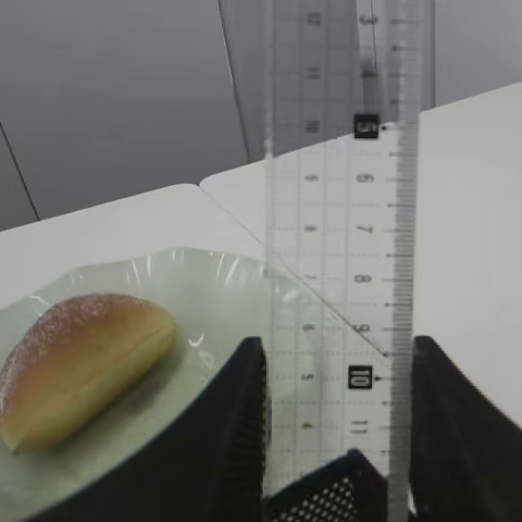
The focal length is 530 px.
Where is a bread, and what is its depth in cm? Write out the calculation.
Pixel: (75, 363)
Opposite edges: (37, 320), (110, 405)
Apparent span = √((110 - 37)² + (405 - 320)²) = 112 px
Physical span ≈ 6.4 cm
Depth = focal length · physical span / apparent span = 530 · 6.4 / 112 = 30.3 cm
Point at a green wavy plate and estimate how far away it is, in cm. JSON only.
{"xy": [207, 283], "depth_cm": 38.2}
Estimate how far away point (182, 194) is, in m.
0.657
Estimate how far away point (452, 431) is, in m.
0.080
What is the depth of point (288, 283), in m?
0.111
